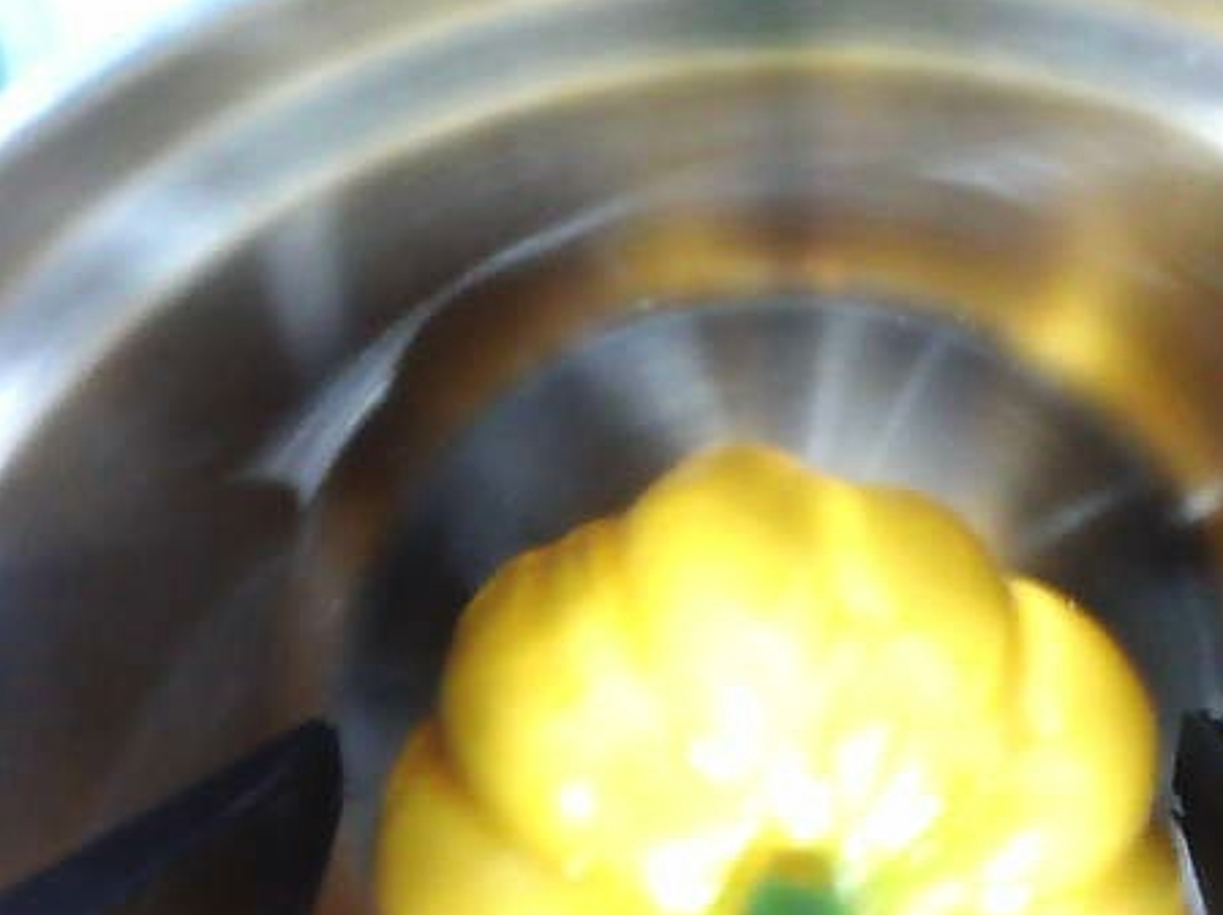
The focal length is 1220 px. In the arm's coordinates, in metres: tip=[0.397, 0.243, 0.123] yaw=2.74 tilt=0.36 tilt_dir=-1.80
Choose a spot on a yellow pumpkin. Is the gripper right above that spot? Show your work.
Yellow pumpkin: at (791, 769)
Where the gripper would land: (767, 759)
Offset right in the picture ≈ 0.003 m
Offset up in the picture ≈ 0.006 m
Picture right, in the arm's axes = (cos(yaw), sin(yaw)) = (cos(2.74), sin(2.74)) = (-0.920, 0.391)
Picture up, in the arm's axes = (-sin(yaw), cos(yaw)) = (-0.391, -0.920)
Move = offset right · picture right + offset up · picture up = 0.003 · (-0.920, 0.391) + 0.006 · (-0.391, -0.920) = (-0.005, -0.004) m
Goal = tip + move = (0.397, 0.243) + (-0.005, -0.004) = (0.392, 0.239) m
Distance to move = √((-0.005)² + (-0.004)²) = 0.006 m
Lined up (within 0.02 m)? 0.006 < 0.02, so yes
